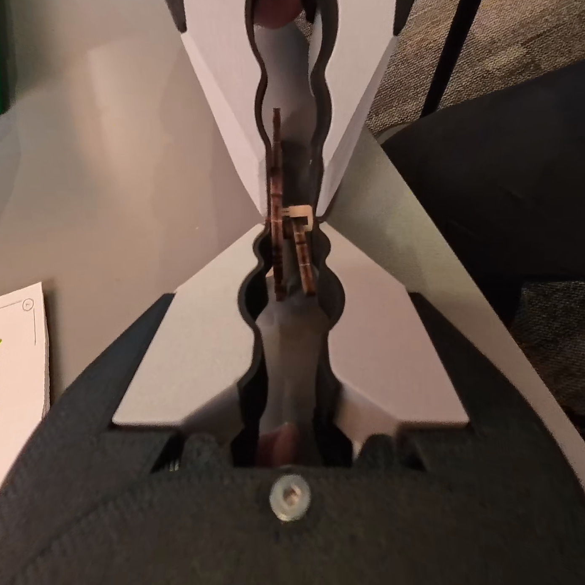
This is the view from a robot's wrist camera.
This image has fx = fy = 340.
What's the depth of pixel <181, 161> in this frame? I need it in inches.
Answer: 7.3 inches
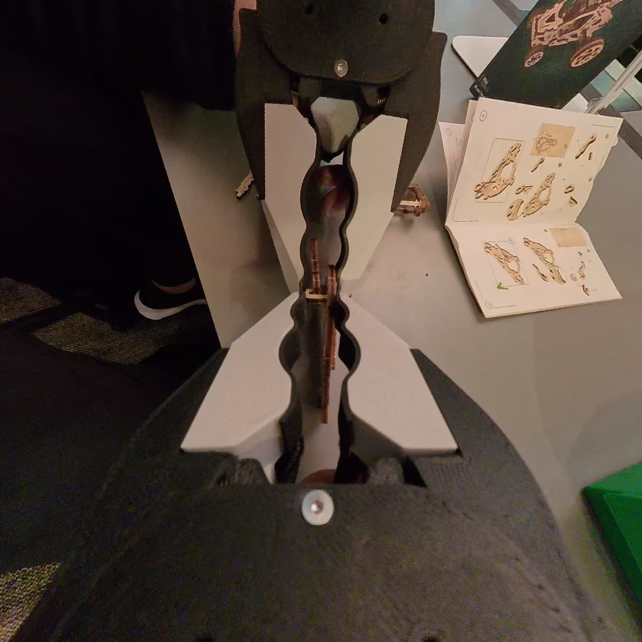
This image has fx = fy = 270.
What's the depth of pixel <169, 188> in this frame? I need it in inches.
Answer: 14.6 inches
